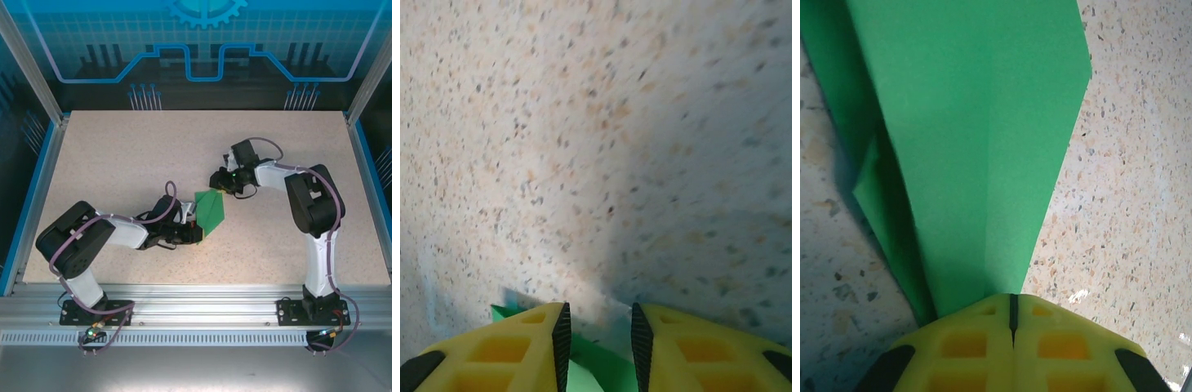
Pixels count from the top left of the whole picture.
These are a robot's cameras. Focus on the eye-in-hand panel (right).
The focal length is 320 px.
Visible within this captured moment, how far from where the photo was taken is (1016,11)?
0.09m

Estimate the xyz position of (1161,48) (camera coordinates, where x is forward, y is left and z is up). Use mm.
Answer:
(169, -91, 81)

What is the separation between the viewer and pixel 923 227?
3.02 inches

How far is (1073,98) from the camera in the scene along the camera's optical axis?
0.367 ft

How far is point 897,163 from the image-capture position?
7.2cm

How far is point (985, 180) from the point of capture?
8.9 cm

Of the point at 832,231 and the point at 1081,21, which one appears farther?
the point at 1081,21

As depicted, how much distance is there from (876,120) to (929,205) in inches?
0.88

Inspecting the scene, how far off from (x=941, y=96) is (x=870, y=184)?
0.03m

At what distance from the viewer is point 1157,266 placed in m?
0.17

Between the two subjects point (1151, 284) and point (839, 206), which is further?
point (1151, 284)

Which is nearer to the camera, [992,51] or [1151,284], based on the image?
[992,51]

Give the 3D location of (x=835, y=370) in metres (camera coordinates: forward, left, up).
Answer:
(0.067, 0.033, -0.036)

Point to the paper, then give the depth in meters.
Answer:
(968, 147), 0.084 meters

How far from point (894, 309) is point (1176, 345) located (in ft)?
0.66

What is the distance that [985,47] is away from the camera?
0.283 ft

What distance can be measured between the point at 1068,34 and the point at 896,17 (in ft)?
0.21

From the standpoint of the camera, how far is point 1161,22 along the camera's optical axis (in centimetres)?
16.8
